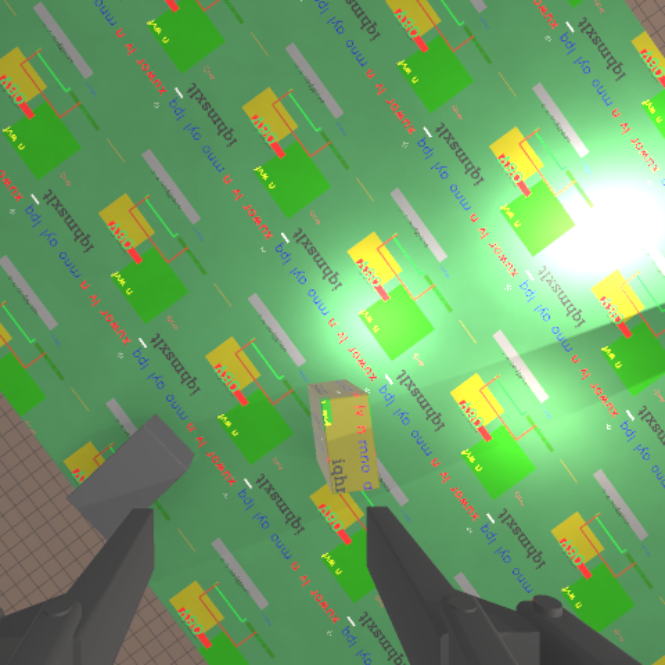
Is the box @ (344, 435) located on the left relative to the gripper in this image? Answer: no
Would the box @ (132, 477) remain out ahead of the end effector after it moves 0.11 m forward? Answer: yes
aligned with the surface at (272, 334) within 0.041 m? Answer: no
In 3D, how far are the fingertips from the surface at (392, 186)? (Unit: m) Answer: About 0.372 m straight-line.
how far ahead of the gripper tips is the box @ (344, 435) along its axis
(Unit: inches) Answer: About 8.4 in.
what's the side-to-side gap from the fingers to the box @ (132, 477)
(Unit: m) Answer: Best guess: 0.101 m to the left.
